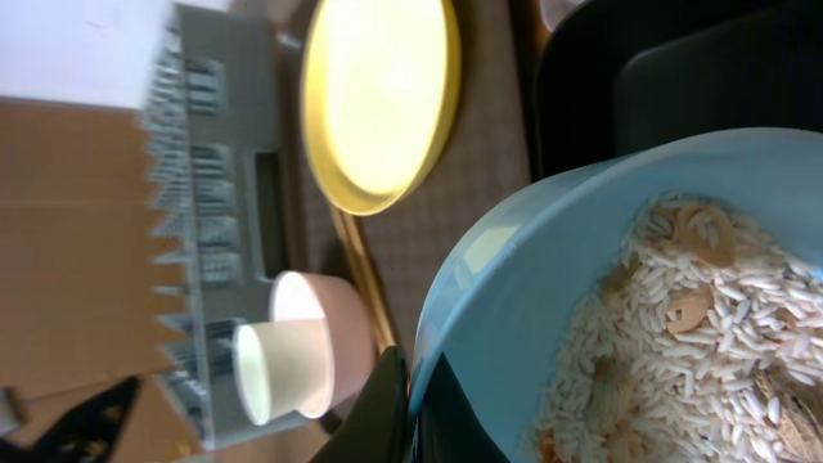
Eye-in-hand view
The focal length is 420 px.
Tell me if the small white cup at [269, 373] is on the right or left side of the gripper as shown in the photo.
Left
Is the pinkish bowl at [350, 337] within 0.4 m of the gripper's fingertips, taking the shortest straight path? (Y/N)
Y
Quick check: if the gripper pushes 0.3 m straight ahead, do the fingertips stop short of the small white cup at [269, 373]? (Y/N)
N
